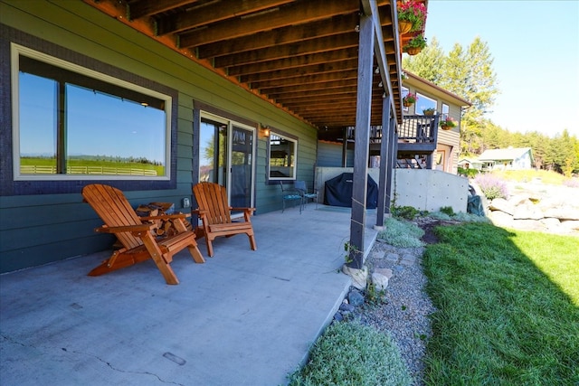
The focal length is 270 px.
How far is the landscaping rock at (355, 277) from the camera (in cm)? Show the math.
Opposite edges: (342, 272), (368, 272)
Physical span ≈ 23.4 cm
Span in the image = 368 - 342 = 26 px
Distance from the camera = focal length * physical span / span in the image = 270 * 23.4 / 26 = 243.0 cm
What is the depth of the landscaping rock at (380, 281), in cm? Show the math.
Opposite edges: (379, 273), (379, 290)
Physical span ≈ 16.2 cm
Span in the image = 290 - 273 = 17 px
Distance from the camera = focal length * physical span / span in the image = 270 * 16.2 / 17 = 257.3 cm
